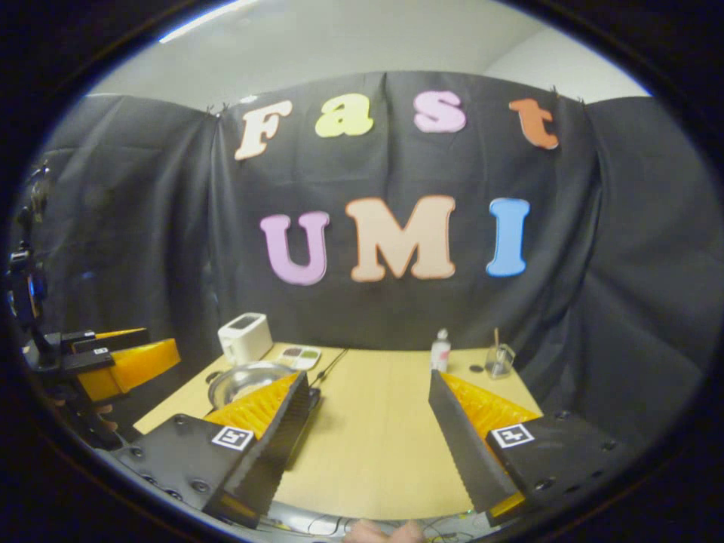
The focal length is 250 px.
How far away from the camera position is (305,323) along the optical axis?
36.93 inches

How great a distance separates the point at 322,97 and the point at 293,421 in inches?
42.83

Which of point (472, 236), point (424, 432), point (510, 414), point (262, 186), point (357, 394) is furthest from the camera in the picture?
point (262, 186)

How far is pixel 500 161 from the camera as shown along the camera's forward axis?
65.8 centimetres

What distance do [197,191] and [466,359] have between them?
139.8 cm

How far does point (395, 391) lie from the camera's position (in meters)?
0.649

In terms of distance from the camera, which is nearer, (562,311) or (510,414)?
(510,414)

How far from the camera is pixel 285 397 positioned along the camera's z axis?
0.104m

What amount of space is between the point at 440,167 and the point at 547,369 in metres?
1.065

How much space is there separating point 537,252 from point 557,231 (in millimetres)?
126

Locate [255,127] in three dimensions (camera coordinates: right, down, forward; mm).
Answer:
(-469, -715, 796)

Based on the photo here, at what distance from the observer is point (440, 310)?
827mm

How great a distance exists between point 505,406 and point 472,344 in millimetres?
866

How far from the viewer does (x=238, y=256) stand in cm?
92.9

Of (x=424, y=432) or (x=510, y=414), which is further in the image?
(x=424, y=432)

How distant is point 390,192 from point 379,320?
52.4 centimetres

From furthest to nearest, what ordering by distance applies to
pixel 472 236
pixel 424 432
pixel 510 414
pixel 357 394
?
pixel 472 236 → pixel 357 394 → pixel 424 432 → pixel 510 414

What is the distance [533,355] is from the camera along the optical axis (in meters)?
0.786

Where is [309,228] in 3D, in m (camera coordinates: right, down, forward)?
(-0.188, -0.177, 0.836)

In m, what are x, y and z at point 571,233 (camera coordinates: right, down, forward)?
(0.777, -0.171, 0.637)

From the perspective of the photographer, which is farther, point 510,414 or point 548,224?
point 548,224

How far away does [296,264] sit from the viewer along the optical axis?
883mm

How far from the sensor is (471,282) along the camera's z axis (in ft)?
2.562
